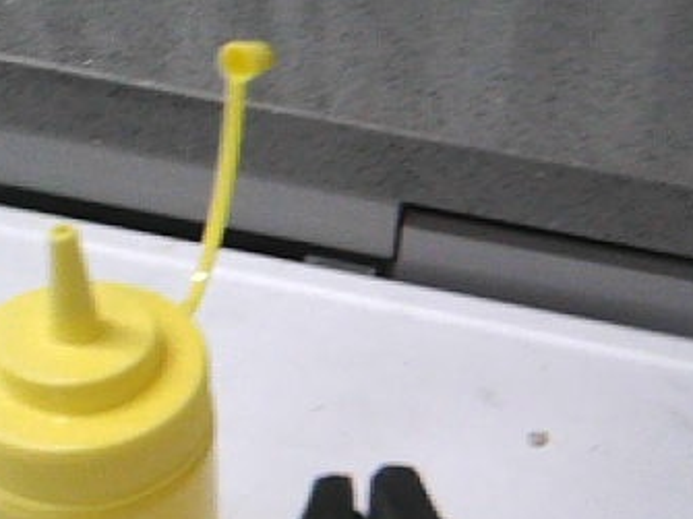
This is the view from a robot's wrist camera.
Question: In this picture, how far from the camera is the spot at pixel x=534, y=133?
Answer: 48.2 cm

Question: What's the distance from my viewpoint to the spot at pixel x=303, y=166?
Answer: 49.6 cm

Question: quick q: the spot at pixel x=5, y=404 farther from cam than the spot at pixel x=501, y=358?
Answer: no

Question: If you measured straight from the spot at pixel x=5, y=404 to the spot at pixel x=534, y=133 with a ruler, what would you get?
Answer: 31.6 cm

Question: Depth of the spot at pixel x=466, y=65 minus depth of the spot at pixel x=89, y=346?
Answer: 30.0 cm

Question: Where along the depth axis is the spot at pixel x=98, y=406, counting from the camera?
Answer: 22.7 cm

